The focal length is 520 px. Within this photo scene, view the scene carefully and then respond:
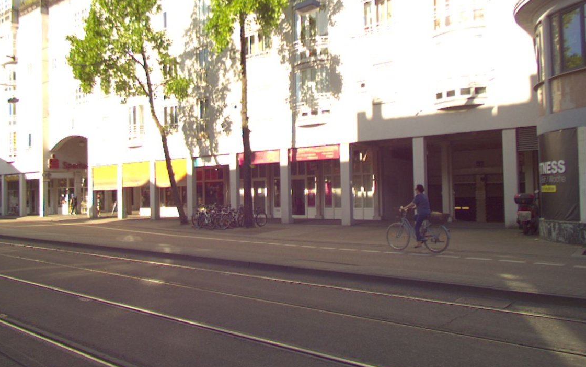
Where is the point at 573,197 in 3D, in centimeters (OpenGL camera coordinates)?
(709, -35, -1403)

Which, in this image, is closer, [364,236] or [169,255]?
[169,255]

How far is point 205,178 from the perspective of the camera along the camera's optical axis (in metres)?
32.2

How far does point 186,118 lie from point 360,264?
20.5 metres

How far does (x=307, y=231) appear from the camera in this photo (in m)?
20.5

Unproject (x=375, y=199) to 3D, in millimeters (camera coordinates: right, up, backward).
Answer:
(3824, -728, -25208)

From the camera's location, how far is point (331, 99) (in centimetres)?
2308

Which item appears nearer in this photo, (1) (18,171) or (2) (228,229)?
(2) (228,229)

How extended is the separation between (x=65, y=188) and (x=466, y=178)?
3108 cm

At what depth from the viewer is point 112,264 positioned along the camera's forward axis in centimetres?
1151

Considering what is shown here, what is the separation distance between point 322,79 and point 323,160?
502 cm

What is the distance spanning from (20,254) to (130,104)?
18607 mm

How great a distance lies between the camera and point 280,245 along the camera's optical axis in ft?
50.5

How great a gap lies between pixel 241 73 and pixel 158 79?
33.3ft

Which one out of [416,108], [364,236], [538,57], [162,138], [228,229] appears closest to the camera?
[538,57]

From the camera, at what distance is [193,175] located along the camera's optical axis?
2856cm

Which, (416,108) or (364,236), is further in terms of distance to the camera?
(416,108)

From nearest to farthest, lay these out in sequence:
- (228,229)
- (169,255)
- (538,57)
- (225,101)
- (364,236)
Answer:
(169,255)
(538,57)
(364,236)
(228,229)
(225,101)

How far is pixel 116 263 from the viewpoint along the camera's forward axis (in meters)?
11.8

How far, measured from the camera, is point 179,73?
29.0m

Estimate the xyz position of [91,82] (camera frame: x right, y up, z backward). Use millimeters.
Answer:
(-9010, 4381, -22461)

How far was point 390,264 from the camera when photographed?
33.1ft

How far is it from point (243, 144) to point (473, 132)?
1076cm
